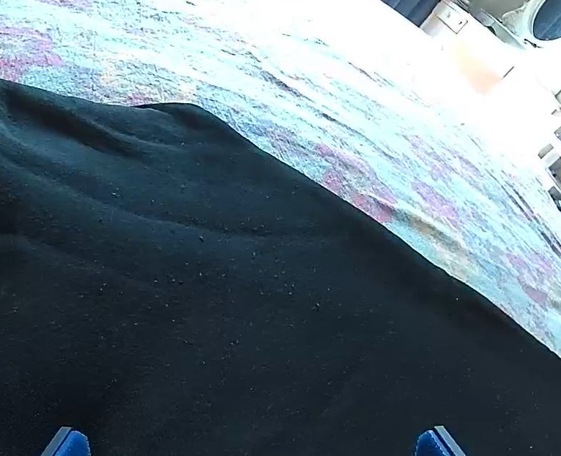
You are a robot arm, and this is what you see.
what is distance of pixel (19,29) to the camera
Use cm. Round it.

23 cm

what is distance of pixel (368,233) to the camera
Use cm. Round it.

24 cm

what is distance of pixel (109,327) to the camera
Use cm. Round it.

13 cm

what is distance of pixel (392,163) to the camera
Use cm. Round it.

39 cm

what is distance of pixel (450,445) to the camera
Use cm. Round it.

9 cm

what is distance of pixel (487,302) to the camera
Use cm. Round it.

27 cm

